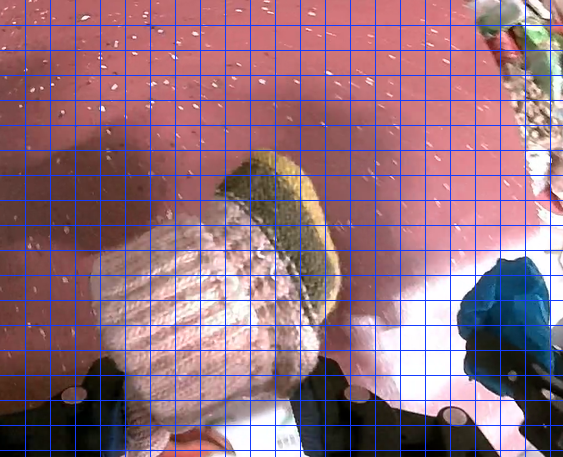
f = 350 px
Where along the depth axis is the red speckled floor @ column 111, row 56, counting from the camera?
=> 182 millimetres
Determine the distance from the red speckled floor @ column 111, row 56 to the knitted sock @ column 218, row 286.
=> 182 millimetres
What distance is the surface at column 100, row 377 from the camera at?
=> 80 millimetres
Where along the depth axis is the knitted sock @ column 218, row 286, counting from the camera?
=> 86 millimetres
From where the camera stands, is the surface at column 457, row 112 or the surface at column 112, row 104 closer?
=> the surface at column 112, row 104
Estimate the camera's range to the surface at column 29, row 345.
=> 167 millimetres
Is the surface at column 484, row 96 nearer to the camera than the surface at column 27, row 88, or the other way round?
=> the surface at column 27, row 88
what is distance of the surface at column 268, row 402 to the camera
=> 165 millimetres
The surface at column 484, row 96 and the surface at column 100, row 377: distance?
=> 324 millimetres
